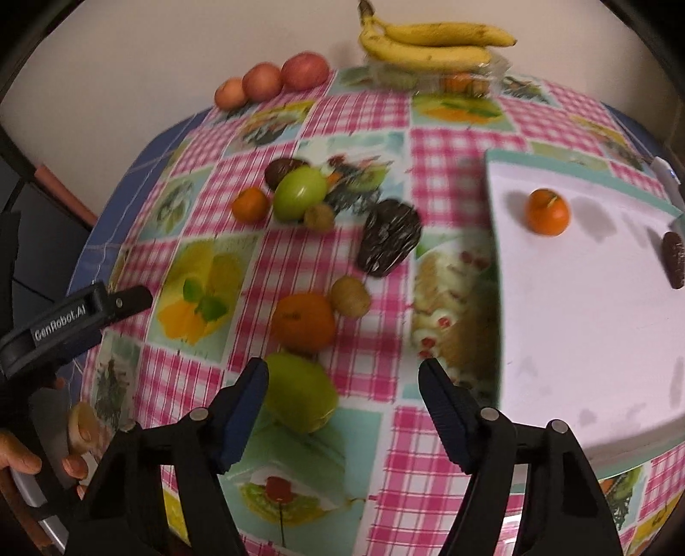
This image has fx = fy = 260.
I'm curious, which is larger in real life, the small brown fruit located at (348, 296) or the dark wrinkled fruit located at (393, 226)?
the dark wrinkled fruit
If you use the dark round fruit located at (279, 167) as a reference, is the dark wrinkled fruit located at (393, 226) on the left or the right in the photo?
right
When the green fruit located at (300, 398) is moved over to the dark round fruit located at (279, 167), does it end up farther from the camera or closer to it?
farther
